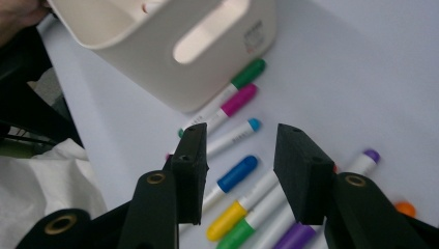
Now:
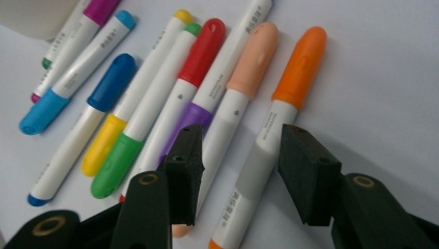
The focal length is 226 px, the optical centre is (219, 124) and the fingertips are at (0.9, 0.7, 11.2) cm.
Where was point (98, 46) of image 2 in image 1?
[230, 140]
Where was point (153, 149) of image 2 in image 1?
[267, 243]
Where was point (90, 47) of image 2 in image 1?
[223, 138]
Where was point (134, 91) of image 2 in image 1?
[257, 190]
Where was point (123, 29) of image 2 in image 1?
[251, 131]
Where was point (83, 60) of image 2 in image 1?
[215, 146]
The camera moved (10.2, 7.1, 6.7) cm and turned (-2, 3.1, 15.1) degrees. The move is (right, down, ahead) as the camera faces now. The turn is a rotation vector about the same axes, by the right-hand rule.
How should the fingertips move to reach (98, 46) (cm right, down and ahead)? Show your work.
In image 1: (230, 140)
Lens distortion: small
Corrected for the turn = (230, 140) rotated by (2, -3.1, -15.1) degrees = (221, 130)
Parallax in x = 221 - 98 = 123 px
Pixels from centre = 221 - 219 = 2 px
Depth = (focal length * move right - pixels from centre * move ahead) / parallax = (226 * 10.2 - 2 * 6.7) / 123 = (2305.2 - 13.4) / 123 = 2291.8 / 123 = 18.6 cm
Right of the camera = (x - centre x) * depth / focal length = (98 - 219) * 18.6 / 226 = -10.0 cm
Down from the camera = (y - centre y) * depth / focal length = (46 - 124) * 18.6 / 226 = -6.4 cm
Offset = (right, down, depth) - fingertips = (-10.0, -6.4, 18.6) - (0.9, 0.7, 11.2) = (-10.9, -7.1, 7.4) cm
Between the fingers? no
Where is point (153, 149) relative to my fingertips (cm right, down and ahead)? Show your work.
In image 1: (267, 243)
Lens distortion: small
Corrected for the turn = (267, 243) rotated by (2, -3.1, -15.1) degrees = (281, 217)
Parallax in x = 281 - 153 = 128 px
Pixels from centre = 281 - 219 = 62 px
Depth = (focal length * move right - pixels from centre * move ahead) / parallax = (226 * 10.2 - 62 * 6.7) / 128 = (2305.2 - 415.4) / 128 = 1889.8 / 128 = 14.8 cm
Right of the camera = (x - centre x) * depth / focal length = (153 - 219) * 14.8 / 226 = -4.3 cm
Down from the camera = (y - centre y) * depth / focal length = (149 - 124) * 14.8 / 226 = 1.6 cm
Offset = (right, down, depth) - fingertips = (-4.3, 1.6, 14.8) - (0.9, 0.7, 11.2) = (-5.2, 0.9, 3.6) cm
Between the fingers? no
